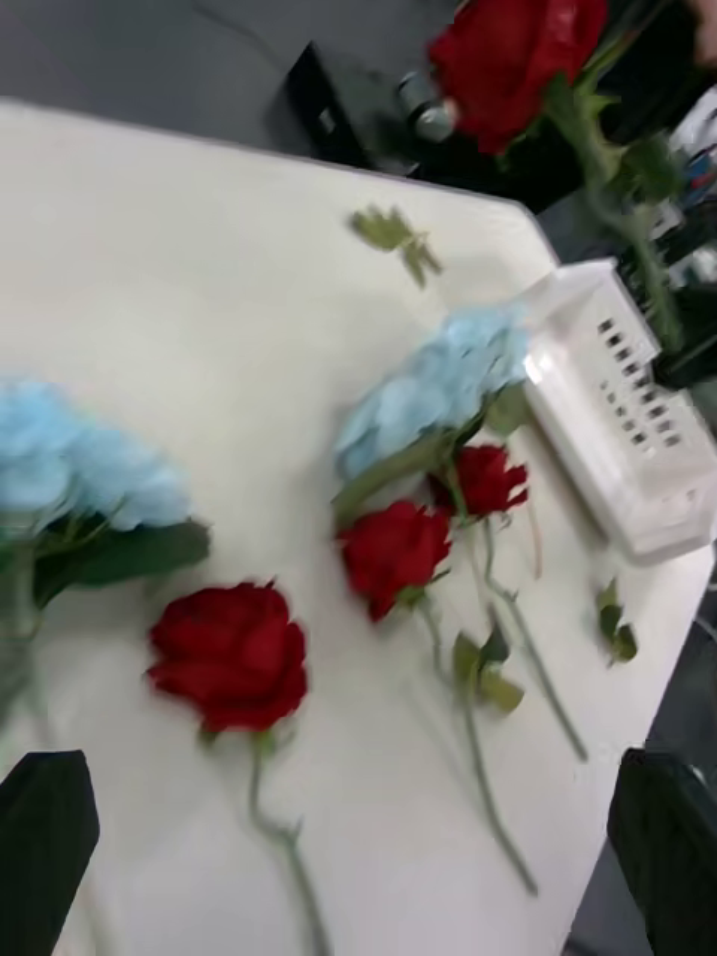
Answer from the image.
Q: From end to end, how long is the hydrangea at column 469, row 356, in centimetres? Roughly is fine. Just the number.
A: 18
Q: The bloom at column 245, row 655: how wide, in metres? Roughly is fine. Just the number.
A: 0.08
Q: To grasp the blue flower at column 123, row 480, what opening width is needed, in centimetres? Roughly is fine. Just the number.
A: 4
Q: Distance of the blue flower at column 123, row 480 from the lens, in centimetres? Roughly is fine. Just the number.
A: 28
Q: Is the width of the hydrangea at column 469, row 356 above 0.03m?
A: Yes
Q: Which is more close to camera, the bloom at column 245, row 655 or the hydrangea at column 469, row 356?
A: bloom
